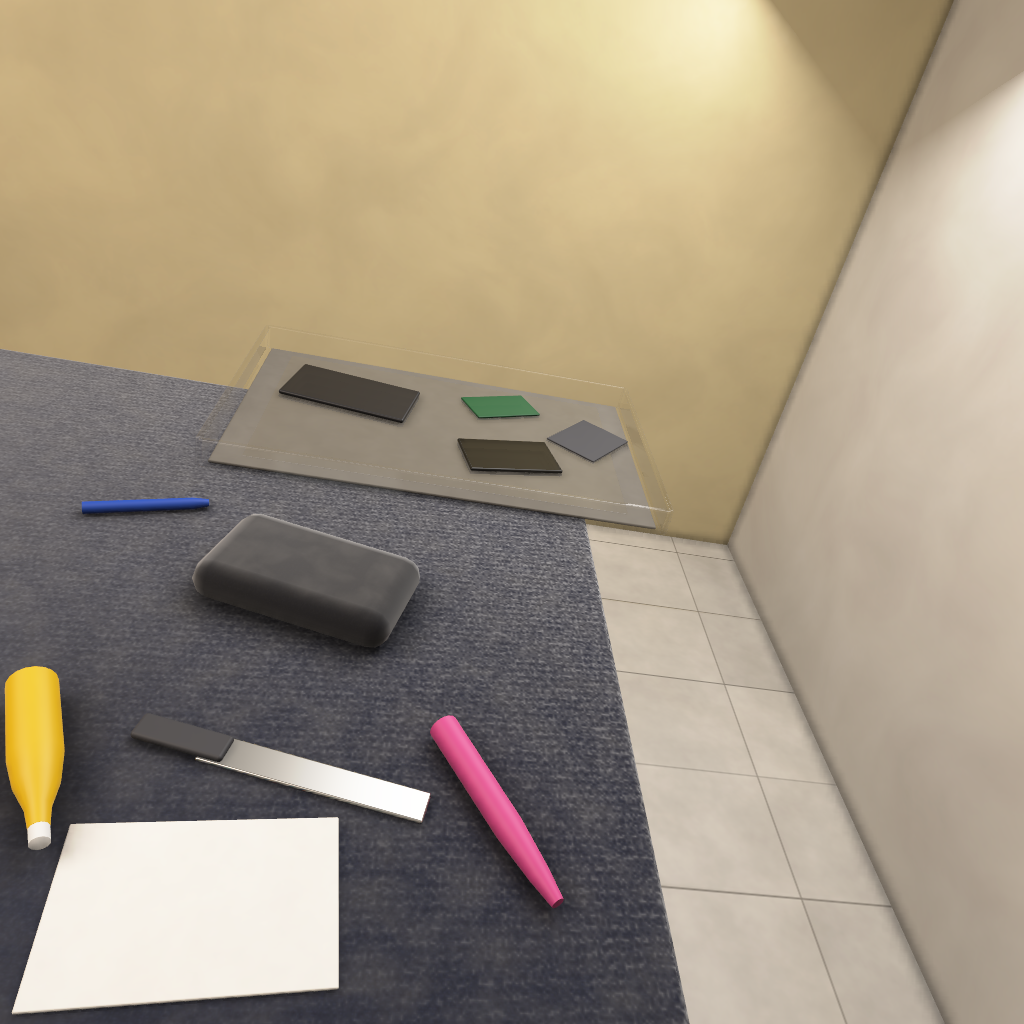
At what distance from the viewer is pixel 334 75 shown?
1.952 meters

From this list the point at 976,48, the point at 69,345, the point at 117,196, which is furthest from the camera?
the point at 69,345

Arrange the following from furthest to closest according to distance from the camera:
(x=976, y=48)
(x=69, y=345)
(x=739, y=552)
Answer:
(x=739, y=552) → (x=69, y=345) → (x=976, y=48)

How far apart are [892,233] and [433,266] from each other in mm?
1178

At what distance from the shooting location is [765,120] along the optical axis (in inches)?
80.38

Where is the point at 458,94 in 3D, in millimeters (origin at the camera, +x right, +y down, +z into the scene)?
(-131, -1021, 1984)

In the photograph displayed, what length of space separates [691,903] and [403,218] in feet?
5.744

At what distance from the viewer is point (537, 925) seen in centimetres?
68.7

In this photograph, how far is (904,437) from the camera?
6.085 ft

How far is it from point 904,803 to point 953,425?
2.588ft

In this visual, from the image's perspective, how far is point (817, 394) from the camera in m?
2.285

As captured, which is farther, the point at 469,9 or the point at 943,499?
the point at 469,9

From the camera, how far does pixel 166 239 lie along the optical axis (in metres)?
2.142

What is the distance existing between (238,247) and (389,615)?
5.255 feet

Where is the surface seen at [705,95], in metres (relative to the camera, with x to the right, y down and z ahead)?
(0.478, -1.029, 2.006)

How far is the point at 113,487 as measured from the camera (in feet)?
3.557

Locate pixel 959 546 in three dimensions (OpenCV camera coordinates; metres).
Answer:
(0.894, 0.069, 1.621)

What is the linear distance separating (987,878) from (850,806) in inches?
16.91

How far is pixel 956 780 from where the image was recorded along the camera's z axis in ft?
5.035

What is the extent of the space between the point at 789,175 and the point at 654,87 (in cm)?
42.6

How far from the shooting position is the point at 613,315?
230.0 centimetres

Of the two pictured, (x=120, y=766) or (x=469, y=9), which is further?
(x=469, y=9)

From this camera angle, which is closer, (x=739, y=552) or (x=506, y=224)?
(x=506, y=224)
